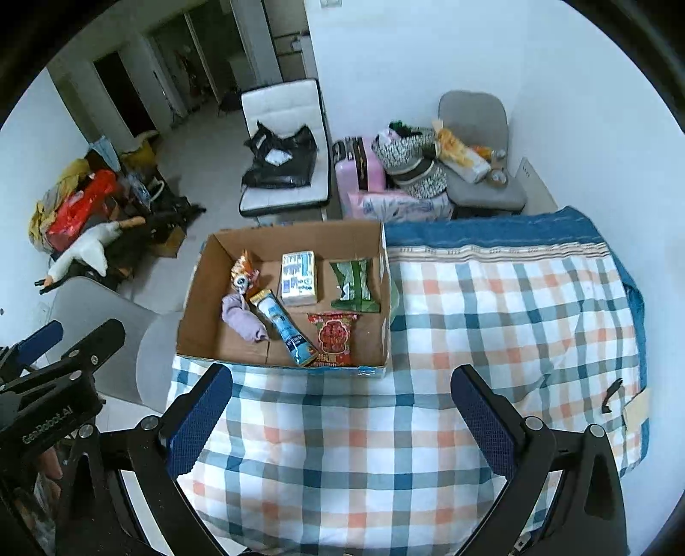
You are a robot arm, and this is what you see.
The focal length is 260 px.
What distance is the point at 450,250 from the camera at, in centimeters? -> Looks like 49.7 centimeters.
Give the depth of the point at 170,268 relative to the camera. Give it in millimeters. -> It's roughly 1509 millimeters from the lens.
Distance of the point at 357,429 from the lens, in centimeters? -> Estimated at 35.8 centimeters.
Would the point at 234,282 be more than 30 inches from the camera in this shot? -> No.
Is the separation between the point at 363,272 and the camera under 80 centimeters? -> Yes.
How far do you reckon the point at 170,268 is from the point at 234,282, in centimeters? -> approx 142.0 centimeters
